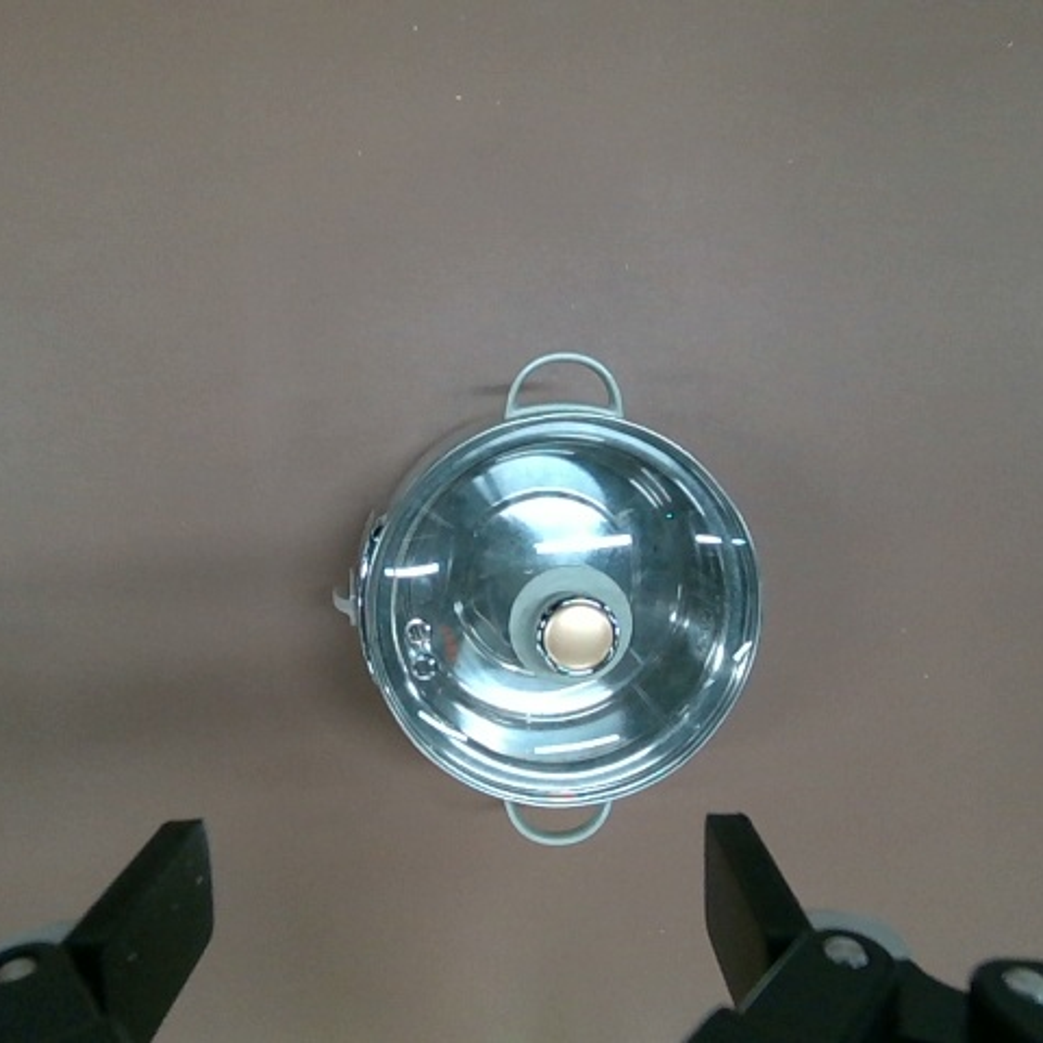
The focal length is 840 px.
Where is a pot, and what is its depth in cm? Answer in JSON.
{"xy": [563, 629], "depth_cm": 45.3}
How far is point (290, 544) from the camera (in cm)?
61.7
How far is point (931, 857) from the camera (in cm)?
68.3
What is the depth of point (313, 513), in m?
0.616
